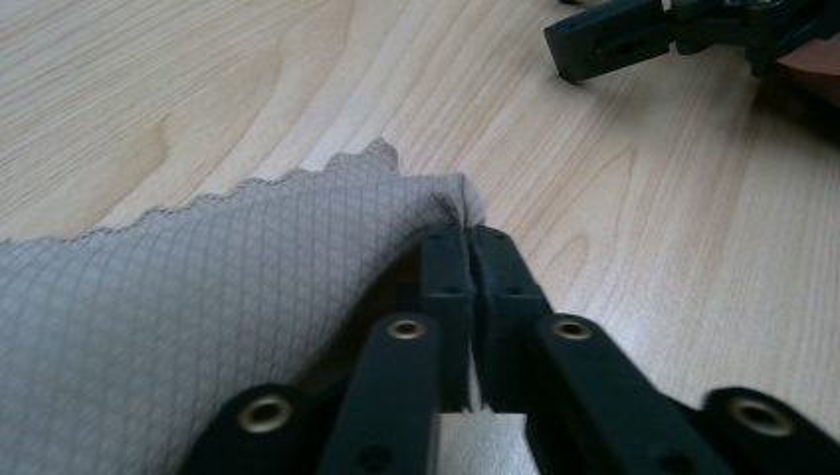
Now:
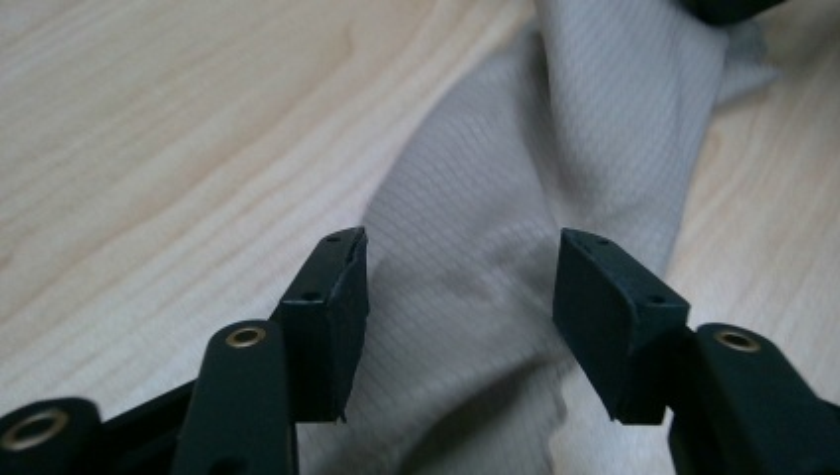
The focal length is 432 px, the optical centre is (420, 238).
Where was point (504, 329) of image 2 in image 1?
out of view
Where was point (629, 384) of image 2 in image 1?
on the gripper
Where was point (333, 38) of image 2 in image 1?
[143, 139]
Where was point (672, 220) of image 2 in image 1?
hidden
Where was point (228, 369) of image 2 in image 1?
on the gripper
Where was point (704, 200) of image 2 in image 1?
hidden
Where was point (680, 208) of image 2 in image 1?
hidden
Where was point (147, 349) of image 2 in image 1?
out of view
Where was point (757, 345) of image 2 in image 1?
on the gripper
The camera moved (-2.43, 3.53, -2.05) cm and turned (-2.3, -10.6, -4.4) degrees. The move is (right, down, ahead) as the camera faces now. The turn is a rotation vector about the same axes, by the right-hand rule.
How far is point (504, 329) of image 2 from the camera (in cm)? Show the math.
Same point in image 1: out of view, so can't triangulate
Estimated depth ~ 9.4 cm
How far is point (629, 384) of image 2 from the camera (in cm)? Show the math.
Same point in image 1: it moves with the camera, so can't triangulate
Estimated depth ~ 6.9 cm
